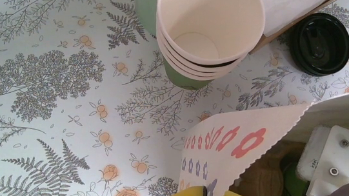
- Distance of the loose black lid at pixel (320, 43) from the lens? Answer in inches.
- 14.7in
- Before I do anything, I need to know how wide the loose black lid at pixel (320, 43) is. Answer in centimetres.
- 9.1cm
